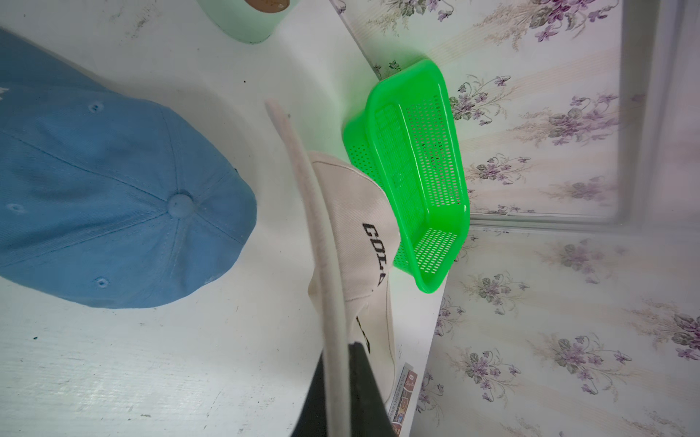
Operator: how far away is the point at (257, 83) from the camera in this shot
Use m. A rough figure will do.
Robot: About 0.33m.
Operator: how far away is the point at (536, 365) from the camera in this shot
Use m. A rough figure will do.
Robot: About 0.62m.
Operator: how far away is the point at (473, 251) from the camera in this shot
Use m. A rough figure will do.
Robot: About 0.83m.
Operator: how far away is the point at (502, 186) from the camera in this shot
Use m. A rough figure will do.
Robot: About 0.69m.
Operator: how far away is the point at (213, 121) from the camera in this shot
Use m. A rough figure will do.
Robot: About 0.30m.
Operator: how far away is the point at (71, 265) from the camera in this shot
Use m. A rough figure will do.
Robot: About 0.15m.
